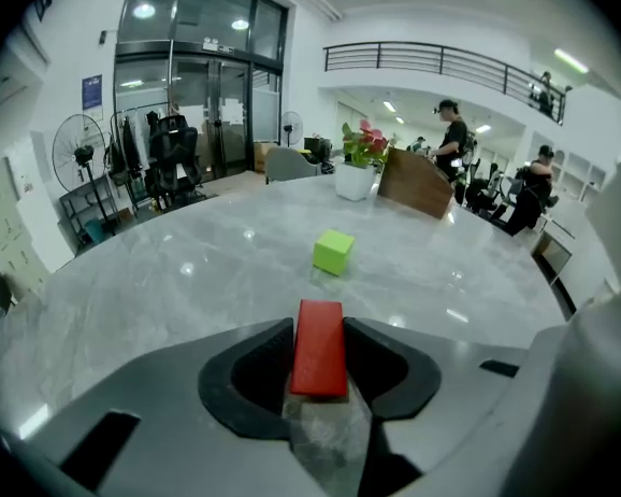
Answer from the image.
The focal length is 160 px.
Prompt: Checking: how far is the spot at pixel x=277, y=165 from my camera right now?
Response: 1.166 m

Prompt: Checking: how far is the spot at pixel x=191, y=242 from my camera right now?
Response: 0.180 m

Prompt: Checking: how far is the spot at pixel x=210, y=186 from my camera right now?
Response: 2.668 m

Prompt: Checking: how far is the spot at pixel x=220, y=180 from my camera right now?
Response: 3.006 m

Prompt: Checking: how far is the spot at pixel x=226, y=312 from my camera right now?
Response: 0.118 m

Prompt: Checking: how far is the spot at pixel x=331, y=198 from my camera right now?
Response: 0.320 m

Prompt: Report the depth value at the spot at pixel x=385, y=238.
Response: 0.218 m

